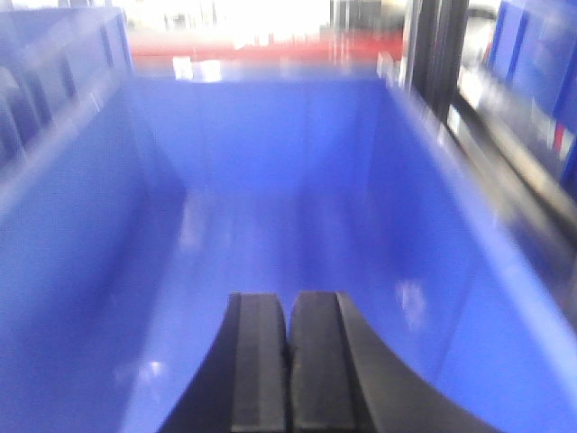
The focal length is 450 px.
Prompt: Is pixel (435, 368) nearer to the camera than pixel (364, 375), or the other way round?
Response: Pixel (364, 375).

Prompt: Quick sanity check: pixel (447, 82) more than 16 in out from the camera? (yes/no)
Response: Yes.

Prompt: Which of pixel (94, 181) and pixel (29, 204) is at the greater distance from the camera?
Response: Pixel (94, 181).

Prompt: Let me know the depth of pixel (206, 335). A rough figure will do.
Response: 17 in.

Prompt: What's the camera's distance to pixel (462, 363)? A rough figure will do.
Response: 13 in.

